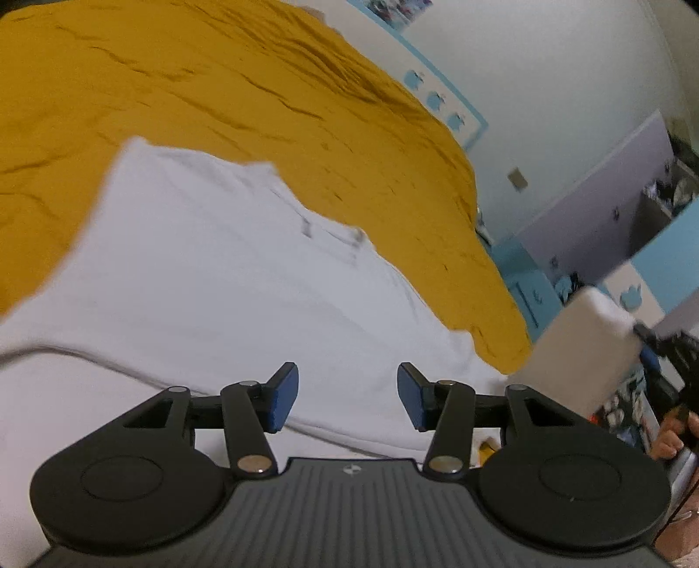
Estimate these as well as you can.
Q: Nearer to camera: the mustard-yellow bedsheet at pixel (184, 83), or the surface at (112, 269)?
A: surface at (112, 269)
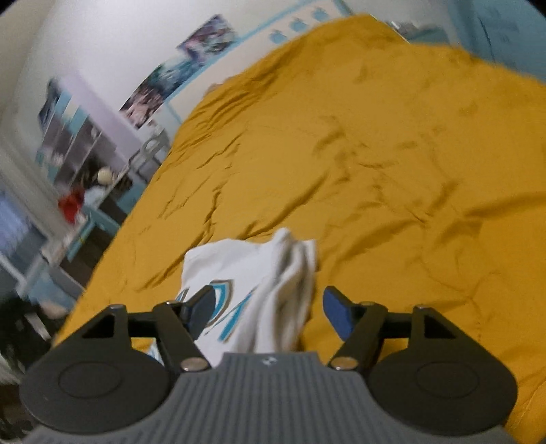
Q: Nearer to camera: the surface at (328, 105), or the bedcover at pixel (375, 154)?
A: bedcover at pixel (375, 154)
